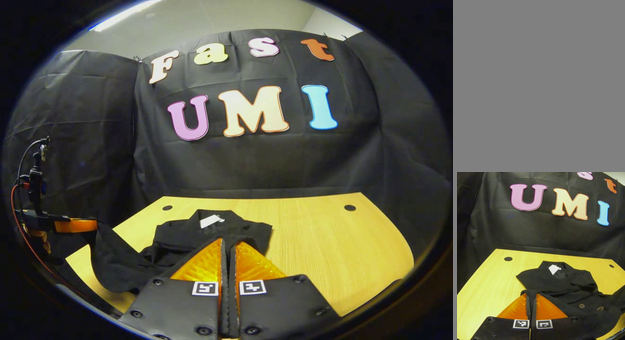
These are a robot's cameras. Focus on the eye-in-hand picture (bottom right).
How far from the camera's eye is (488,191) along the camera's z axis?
554 millimetres

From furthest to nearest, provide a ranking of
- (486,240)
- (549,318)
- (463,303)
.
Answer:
(486,240) > (463,303) > (549,318)

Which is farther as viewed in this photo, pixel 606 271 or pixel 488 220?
pixel 488 220

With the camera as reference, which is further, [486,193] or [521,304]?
[486,193]

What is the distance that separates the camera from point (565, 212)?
70.4 cm

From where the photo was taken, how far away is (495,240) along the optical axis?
78.7cm

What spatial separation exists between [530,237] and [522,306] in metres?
0.735

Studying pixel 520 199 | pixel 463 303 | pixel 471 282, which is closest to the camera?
pixel 463 303

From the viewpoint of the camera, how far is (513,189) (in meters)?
0.583

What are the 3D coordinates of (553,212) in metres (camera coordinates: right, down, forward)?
(0.108, -0.405, 0.701)

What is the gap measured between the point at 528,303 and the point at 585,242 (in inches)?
34.49

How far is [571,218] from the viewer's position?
72.7 centimetres

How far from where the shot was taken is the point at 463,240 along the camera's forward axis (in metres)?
0.559

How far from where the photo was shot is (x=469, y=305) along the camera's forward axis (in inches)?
7.83

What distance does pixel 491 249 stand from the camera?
83.0 cm

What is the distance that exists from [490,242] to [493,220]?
0.241m

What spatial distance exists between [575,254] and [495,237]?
0.791 meters

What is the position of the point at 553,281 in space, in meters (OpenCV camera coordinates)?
(0.052, 0.122, 0.374)

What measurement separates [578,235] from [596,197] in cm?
52.5

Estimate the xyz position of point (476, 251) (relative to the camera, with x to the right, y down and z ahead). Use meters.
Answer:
(-0.631, -0.050, 0.755)

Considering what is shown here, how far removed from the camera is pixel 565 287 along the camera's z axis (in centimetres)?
34.0

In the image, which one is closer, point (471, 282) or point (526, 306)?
point (526, 306)

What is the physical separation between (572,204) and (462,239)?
0.972 m
